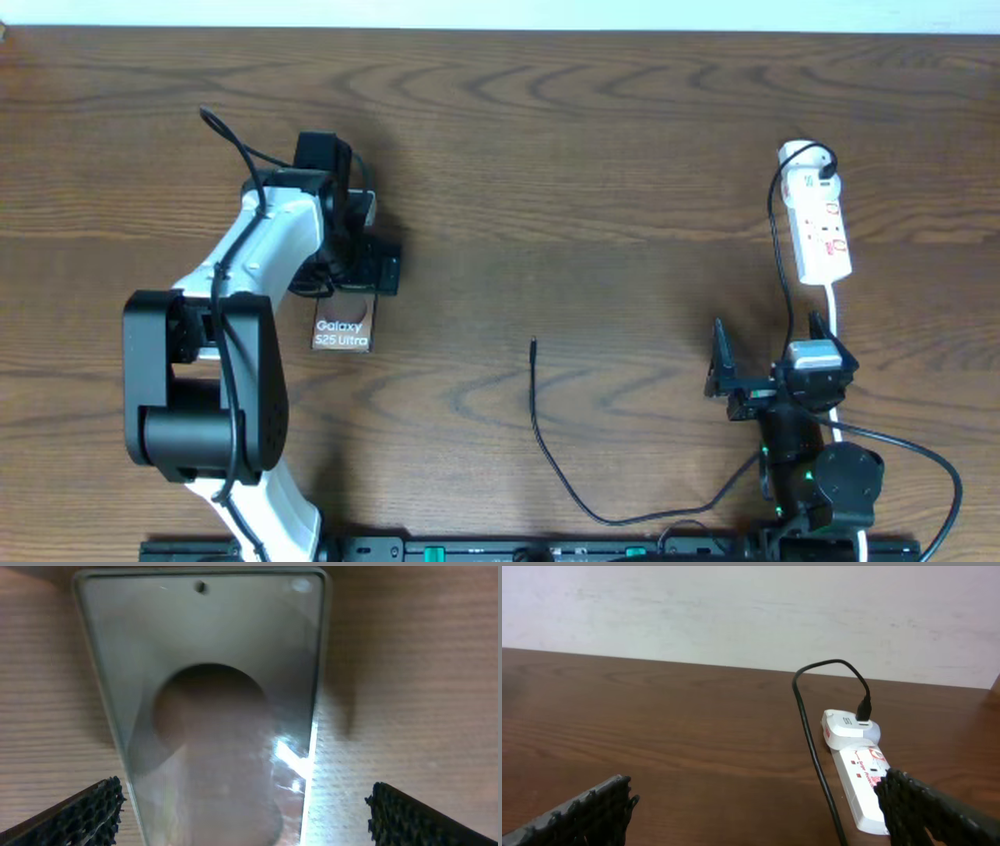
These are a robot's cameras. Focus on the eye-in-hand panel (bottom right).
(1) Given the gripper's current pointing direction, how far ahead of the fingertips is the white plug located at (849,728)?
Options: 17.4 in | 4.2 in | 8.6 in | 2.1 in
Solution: 8.6 in
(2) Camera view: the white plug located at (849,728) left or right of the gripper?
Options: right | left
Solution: right
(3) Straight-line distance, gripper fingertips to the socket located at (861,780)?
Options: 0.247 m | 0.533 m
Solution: 0.247 m
